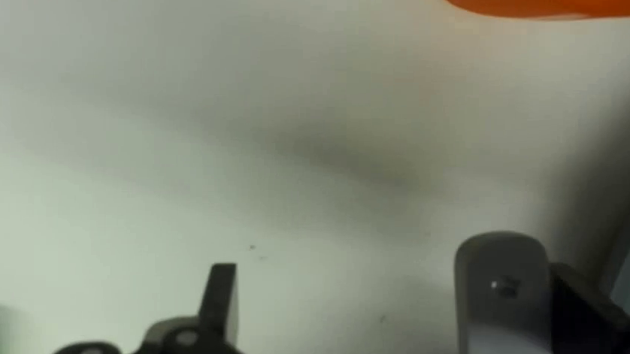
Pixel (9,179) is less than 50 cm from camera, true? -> yes
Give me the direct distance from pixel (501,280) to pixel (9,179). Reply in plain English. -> 17.8 cm
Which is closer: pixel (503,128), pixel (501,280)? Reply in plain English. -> Looks like pixel (501,280).
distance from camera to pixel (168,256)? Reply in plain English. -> About 21.4 cm from the camera.
